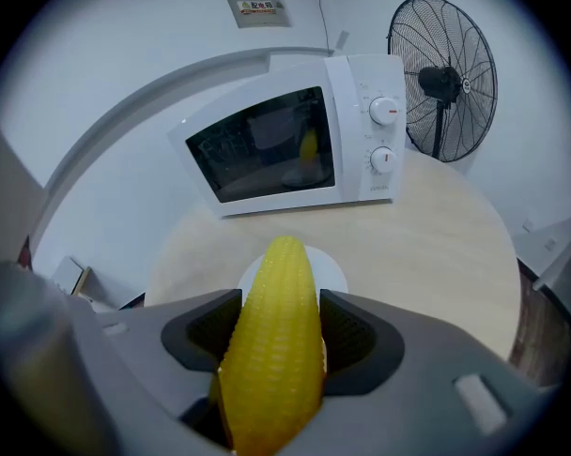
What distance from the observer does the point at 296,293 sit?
0.081 meters

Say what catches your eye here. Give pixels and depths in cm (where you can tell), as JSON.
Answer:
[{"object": "yellow corn cob", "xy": [273, 354]}, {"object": "small white plate", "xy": [335, 267], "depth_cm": 18.8}]

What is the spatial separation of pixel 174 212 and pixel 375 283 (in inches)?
33.67

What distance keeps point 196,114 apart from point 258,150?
13.5cm

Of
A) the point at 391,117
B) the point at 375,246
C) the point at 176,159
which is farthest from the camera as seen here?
the point at 176,159

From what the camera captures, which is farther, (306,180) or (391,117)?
(306,180)

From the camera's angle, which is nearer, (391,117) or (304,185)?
(391,117)

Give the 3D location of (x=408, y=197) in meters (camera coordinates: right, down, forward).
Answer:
(0.268, -0.064, 0.251)

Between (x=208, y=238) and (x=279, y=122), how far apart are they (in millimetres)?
305

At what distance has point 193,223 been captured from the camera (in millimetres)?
414

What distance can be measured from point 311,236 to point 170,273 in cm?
33.8

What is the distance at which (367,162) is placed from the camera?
20.2cm

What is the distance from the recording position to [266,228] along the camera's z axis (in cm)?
30.2

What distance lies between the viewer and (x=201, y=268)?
0.869ft

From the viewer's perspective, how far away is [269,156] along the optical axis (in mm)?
235

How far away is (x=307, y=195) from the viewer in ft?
0.904

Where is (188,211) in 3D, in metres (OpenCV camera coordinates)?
(-0.398, -0.065, 0.507)

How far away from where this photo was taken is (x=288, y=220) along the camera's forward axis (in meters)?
0.299
